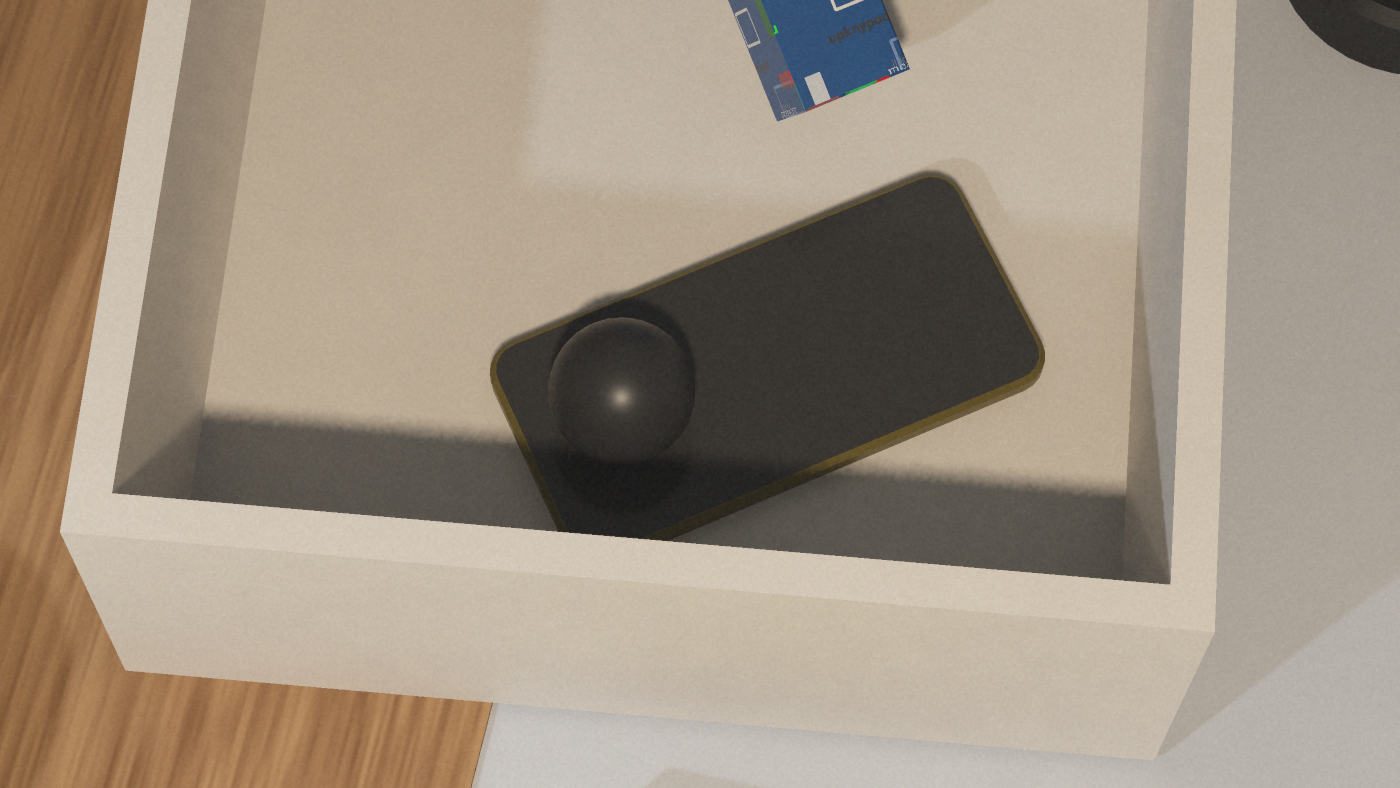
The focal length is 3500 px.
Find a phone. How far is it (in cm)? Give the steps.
Location: (791, 361)
Edges: (528, 466), (1002, 269)
Apparent span = sqrt((1002 - 528)^2 + (466 - 269)^2) = 513 px
True span: about 15.6 cm
Depth = focal length * true span / apparent span = 3500 * 15.6 / 513 = 106.4 cm
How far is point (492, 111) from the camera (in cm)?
108.6
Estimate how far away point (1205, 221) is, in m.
0.945
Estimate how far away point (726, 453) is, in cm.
103.5
